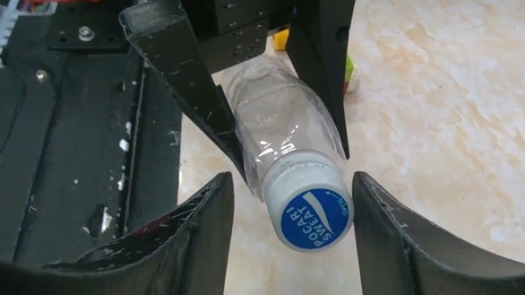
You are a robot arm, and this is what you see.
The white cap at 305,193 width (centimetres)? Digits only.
2.8

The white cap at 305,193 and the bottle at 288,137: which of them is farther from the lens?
bottle

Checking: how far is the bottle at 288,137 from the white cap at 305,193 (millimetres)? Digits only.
40

